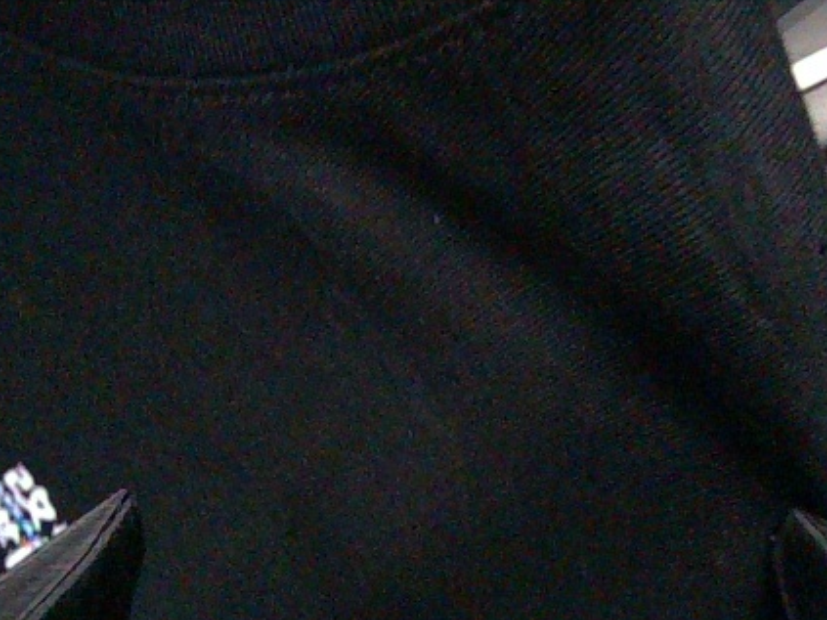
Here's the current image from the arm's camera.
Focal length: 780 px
<question>Distance between end-effector fingertips and the black shirt seen at [401, 290], in cm? Answer in JSON.</question>
<answer>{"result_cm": 3.4}</answer>
